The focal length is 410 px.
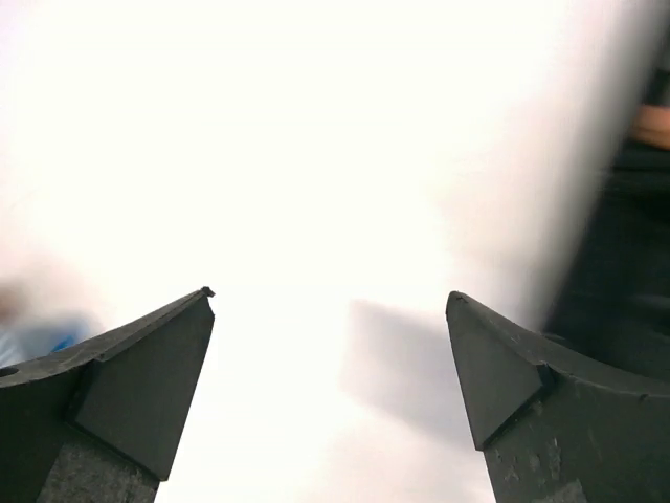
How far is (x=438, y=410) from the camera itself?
28.8 cm

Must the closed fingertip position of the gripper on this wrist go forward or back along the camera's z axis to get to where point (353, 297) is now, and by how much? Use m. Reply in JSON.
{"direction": "forward", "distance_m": 0.153}

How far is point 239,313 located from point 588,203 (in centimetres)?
26.3

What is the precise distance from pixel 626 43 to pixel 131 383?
0.349 meters

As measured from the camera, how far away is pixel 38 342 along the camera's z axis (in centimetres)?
27.8

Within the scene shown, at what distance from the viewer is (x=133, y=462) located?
9.6 centimetres

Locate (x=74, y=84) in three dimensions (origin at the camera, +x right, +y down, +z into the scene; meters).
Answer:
(-0.234, -0.142, 0.353)

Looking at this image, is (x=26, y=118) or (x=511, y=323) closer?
(x=511, y=323)

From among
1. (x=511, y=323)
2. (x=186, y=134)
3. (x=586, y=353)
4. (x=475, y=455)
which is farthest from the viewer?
(x=186, y=134)

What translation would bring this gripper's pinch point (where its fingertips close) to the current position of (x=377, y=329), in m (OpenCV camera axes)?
(0.030, 0.040, 0.149)

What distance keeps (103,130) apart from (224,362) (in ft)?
0.725

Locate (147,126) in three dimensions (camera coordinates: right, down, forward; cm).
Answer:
(-16.4, -10.1, 33.9)

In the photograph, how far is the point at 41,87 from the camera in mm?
359

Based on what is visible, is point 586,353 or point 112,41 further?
point 112,41

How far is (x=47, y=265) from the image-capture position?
0.350 metres

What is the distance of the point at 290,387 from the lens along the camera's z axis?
1.010 ft

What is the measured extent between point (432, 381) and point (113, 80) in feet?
1.168

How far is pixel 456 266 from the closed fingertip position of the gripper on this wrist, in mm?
165

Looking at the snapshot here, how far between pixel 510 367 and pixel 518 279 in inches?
8.14

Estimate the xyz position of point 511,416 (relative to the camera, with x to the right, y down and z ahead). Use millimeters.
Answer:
(38, 38, 93)

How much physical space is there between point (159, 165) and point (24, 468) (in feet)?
1.002

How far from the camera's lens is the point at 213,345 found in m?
0.320

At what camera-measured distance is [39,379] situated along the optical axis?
7.0 centimetres

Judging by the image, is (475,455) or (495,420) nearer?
(495,420)

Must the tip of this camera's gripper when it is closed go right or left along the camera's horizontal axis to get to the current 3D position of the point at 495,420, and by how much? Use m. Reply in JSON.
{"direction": "right", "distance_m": 0.044}

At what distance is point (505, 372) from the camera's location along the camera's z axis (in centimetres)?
9.6

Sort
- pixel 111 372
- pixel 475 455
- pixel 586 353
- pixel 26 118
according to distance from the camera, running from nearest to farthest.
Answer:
pixel 111 372 → pixel 586 353 → pixel 475 455 → pixel 26 118
